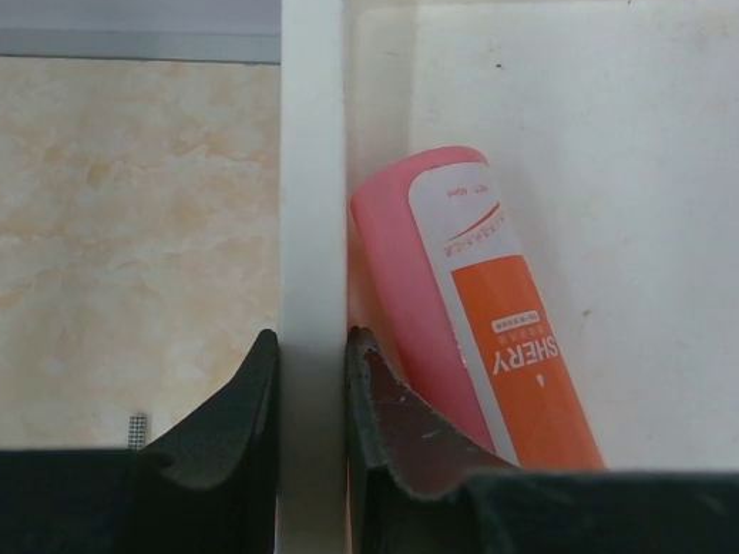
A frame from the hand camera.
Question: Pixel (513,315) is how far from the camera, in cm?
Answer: approx. 15.0 cm

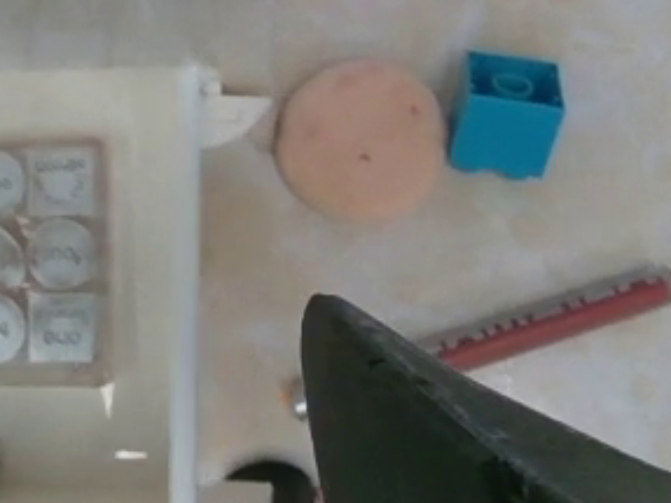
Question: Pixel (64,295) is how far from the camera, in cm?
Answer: approx. 28.5 cm

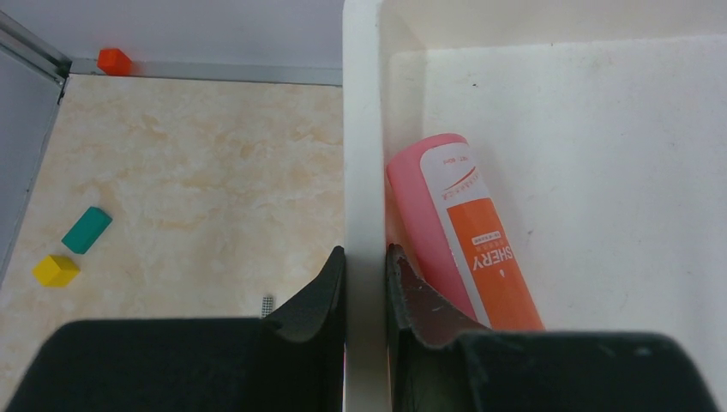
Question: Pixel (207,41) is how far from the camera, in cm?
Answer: approx. 44.5 cm

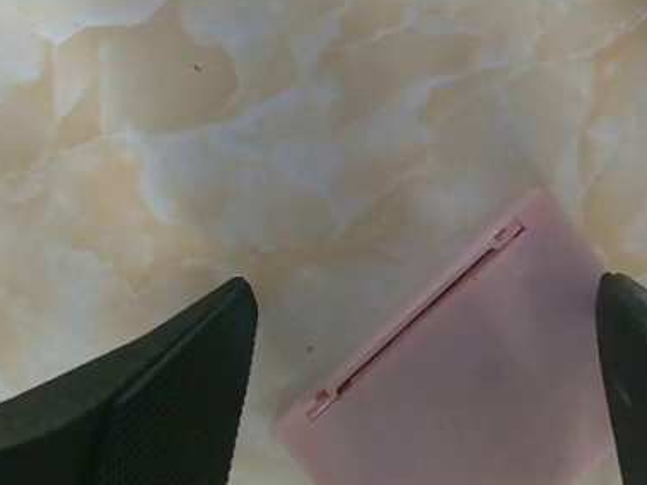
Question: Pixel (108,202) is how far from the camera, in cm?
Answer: approx. 15.8 cm

